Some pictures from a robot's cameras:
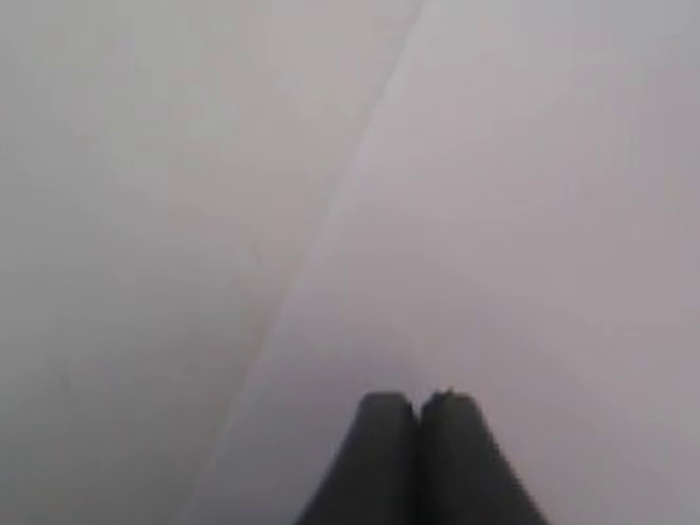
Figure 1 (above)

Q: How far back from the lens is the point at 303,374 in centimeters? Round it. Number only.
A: 13
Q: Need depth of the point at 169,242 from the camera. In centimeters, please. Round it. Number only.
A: 13
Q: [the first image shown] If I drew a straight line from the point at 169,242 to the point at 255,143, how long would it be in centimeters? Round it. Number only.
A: 2
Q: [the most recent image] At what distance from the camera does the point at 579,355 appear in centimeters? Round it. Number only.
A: 15
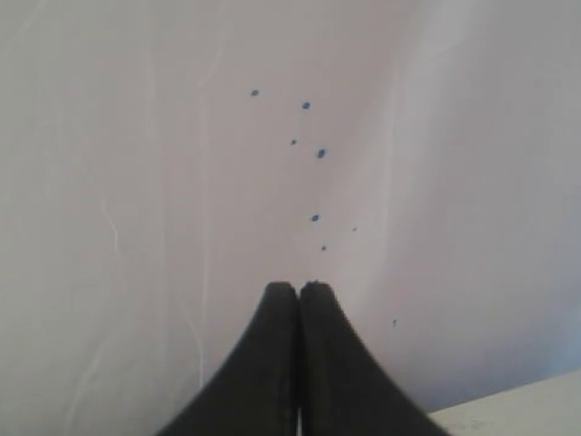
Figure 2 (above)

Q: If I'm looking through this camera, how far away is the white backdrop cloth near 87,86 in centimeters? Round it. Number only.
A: 48
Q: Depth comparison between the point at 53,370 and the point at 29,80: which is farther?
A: point at 53,370
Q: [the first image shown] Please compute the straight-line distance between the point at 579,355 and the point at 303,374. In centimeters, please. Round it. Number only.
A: 4
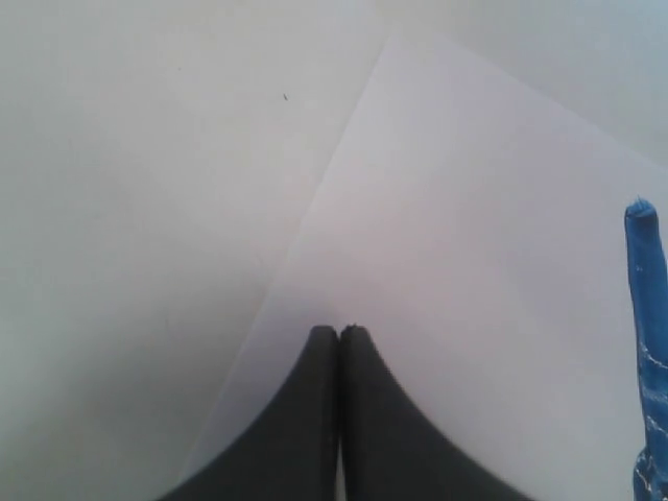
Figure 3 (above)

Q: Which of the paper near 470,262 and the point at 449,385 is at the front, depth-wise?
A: point at 449,385
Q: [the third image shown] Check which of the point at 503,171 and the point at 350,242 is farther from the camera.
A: point at 503,171
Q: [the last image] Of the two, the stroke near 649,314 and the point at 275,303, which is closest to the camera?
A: point at 275,303
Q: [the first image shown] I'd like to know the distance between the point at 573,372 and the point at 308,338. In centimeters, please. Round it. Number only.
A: 4
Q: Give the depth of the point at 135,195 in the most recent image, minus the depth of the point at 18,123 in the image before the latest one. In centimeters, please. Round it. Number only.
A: -34
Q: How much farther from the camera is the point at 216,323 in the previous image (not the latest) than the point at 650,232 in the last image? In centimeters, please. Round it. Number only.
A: 44
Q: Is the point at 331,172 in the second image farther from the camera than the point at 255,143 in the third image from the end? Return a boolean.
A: True
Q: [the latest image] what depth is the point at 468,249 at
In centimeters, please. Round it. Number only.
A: 17
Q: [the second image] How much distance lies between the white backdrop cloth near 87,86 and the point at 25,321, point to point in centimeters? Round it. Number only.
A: 23
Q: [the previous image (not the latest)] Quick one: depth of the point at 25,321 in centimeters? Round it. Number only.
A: 56
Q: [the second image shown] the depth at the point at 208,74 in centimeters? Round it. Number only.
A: 52
